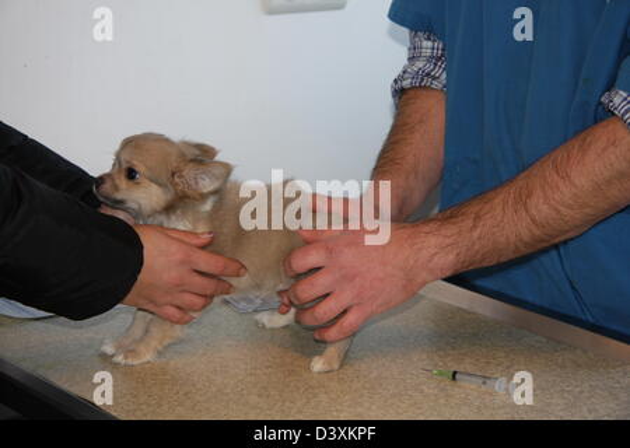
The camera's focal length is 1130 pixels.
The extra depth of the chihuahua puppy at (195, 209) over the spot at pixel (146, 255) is 0.20 m.
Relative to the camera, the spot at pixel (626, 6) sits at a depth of 1.28 m.
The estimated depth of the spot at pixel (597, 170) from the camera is 1.24 m.
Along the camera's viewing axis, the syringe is 1.23 m out.
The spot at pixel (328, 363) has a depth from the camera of 1.27 m.
